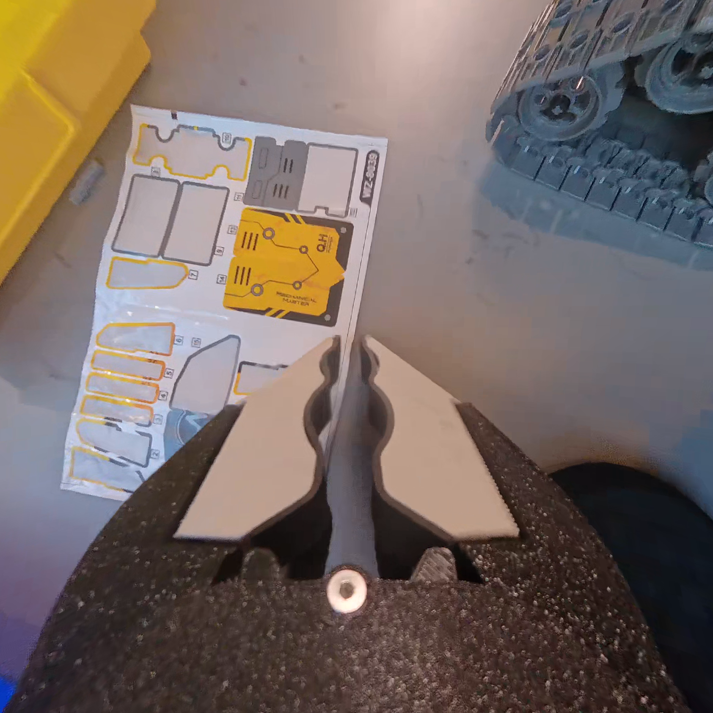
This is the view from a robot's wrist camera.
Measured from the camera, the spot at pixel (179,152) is 0.18 meters away.
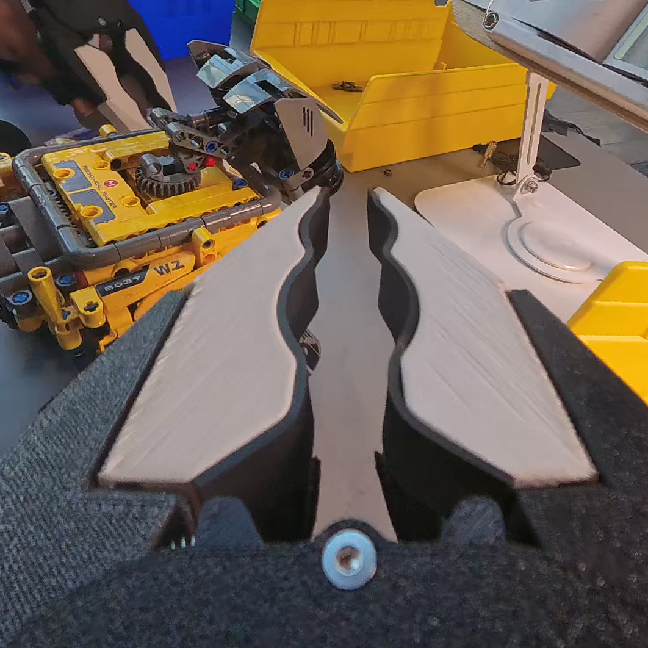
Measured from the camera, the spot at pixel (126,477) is 0.07 meters away.
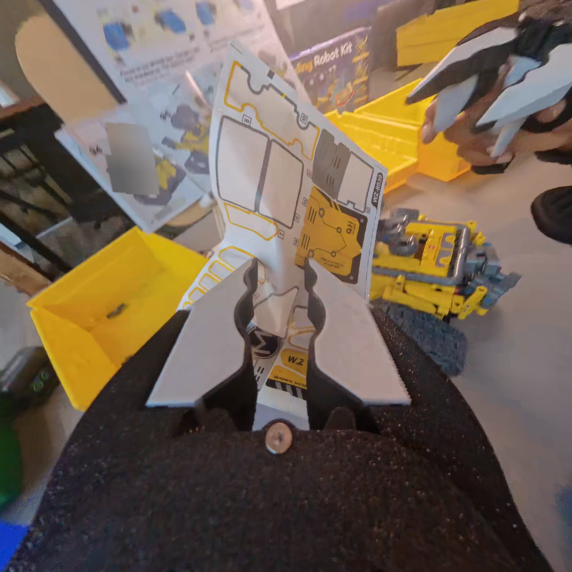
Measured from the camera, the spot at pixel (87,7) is 0.26 meters away.
